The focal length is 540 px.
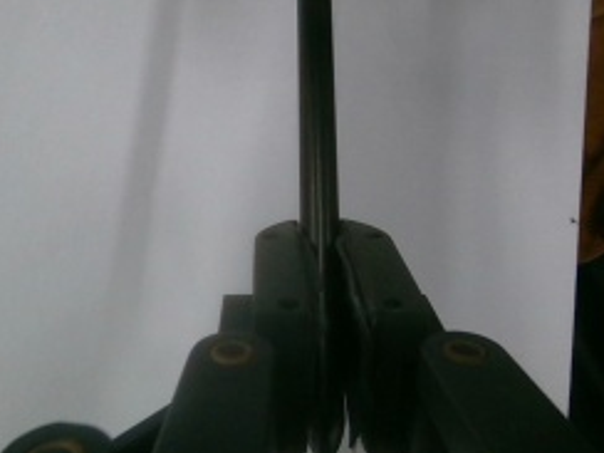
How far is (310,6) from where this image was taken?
0.097 m

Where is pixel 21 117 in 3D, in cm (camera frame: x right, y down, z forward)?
(-8.2, -3.2, 15.2)

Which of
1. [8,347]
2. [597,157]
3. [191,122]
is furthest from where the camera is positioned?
[597,157]

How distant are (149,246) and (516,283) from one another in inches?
4.55

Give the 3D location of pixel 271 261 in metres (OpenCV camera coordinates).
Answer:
(-0.005, 0.006, 0.092)

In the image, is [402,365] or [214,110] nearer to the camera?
[402,365]

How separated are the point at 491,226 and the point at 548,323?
1.39 inches

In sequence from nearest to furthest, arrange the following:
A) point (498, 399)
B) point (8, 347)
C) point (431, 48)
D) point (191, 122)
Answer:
point (498, 399)
point (8, 347)
point (191, 122)
point (431, 48)

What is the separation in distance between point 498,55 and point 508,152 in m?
0.036

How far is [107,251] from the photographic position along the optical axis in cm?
14.9

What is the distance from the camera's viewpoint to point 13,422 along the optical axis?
0.134 m

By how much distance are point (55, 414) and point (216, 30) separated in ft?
0.408

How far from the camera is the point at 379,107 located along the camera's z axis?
7.08 inches

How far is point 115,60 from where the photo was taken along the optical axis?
0.163 m

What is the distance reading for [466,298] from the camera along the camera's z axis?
0.563 feet

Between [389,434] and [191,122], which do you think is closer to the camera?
[389,434]

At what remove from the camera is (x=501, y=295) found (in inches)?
6.86

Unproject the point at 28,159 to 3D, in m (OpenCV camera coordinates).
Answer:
(-0.079, -0.019, 0.150)

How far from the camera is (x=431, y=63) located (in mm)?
188

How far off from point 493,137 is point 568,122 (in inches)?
1.20

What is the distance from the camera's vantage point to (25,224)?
14.6 cm

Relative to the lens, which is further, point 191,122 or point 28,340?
point 191,122
